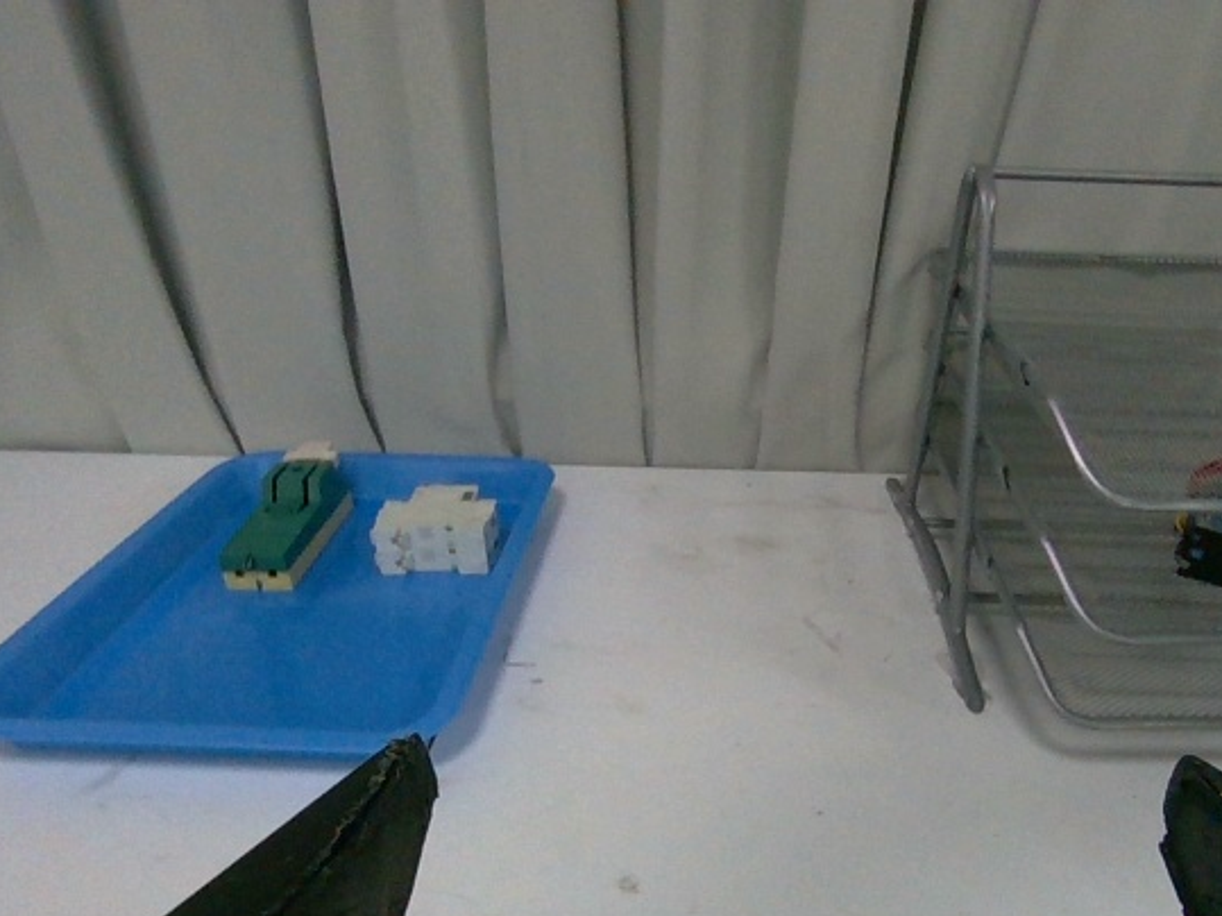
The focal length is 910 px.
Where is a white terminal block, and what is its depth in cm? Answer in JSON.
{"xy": [436, 533], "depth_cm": 60.6}
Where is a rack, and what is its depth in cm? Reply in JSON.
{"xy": [969, 454], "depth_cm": 50.1}
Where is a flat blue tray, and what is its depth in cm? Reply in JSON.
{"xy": [114, 658], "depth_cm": 52.8}
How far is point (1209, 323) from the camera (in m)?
0.668
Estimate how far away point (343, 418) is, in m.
0.726
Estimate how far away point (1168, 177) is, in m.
0.600
